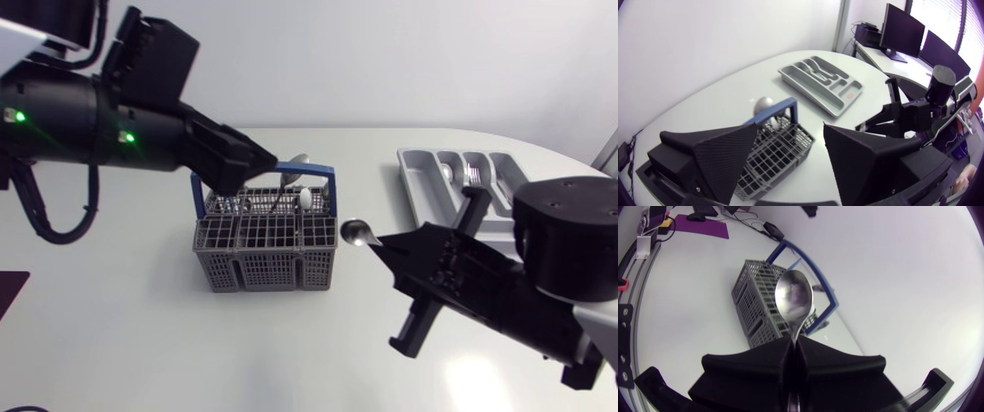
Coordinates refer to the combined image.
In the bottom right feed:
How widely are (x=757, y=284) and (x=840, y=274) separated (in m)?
0.63

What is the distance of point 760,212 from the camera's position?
1.42 m

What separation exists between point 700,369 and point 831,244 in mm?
914

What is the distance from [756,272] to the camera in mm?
299

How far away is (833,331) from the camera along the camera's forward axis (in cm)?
59.4

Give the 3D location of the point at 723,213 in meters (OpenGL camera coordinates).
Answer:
(-0.564, 0.693, -0.722)

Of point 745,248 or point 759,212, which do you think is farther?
point 759,212

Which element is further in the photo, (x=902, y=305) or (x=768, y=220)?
(x=768, y=220)

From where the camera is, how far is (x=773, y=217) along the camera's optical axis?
1.21m

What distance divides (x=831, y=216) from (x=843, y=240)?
0.24 metres

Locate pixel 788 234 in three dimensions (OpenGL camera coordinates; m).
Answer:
(-0.063, 0.613, -1.057)

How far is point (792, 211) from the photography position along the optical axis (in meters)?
1.03

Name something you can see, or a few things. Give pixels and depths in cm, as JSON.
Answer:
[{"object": "basket", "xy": [758, 304], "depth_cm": 25.9}]

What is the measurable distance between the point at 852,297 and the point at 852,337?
9.21 inches

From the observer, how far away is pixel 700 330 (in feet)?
0.76

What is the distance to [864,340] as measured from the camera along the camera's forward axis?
2.148 ft

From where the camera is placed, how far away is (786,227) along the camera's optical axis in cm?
107.8

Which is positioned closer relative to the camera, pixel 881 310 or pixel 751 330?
pixel 751 330
